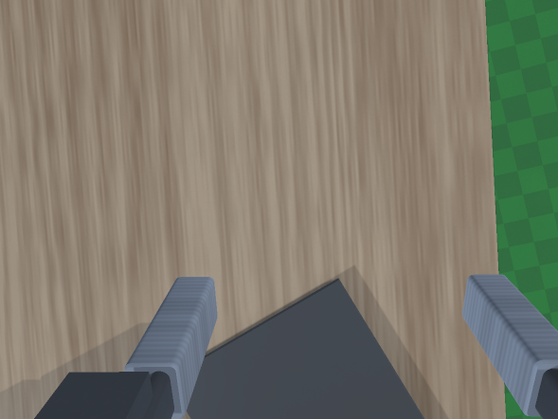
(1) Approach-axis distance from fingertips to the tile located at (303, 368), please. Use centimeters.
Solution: 5.7cm
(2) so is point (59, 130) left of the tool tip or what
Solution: yes
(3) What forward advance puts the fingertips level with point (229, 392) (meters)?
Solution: 0.057m
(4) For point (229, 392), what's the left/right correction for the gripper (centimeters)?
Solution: left 4.6cm
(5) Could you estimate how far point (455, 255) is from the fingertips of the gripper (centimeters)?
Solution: 9.6cm
